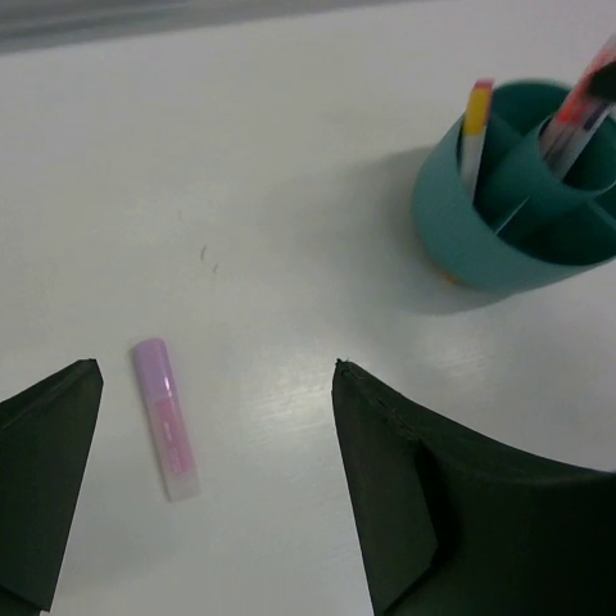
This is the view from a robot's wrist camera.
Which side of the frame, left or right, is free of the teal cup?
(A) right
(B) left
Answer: (B) left
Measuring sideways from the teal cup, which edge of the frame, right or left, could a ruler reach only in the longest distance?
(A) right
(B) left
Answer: (B) left
